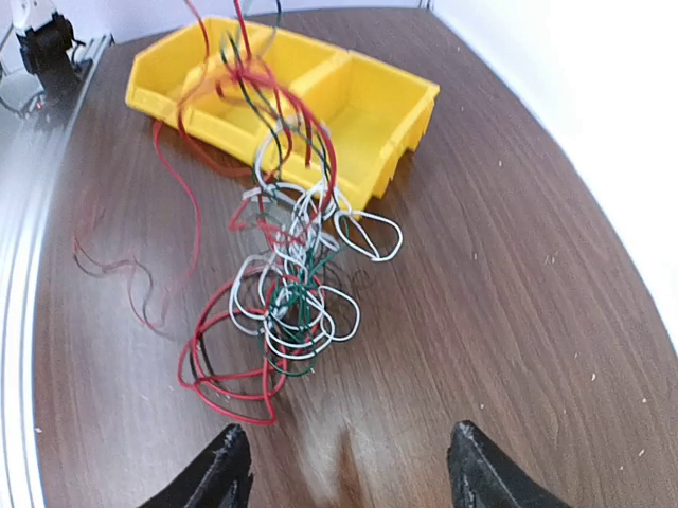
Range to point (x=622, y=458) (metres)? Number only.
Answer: 0.247
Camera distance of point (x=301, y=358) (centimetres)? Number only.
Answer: 28.6
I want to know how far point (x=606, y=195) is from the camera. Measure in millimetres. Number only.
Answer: 419
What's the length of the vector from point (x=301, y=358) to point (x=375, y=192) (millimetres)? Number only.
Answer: 183
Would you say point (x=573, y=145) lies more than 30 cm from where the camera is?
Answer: yes
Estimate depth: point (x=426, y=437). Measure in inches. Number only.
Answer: 10.3
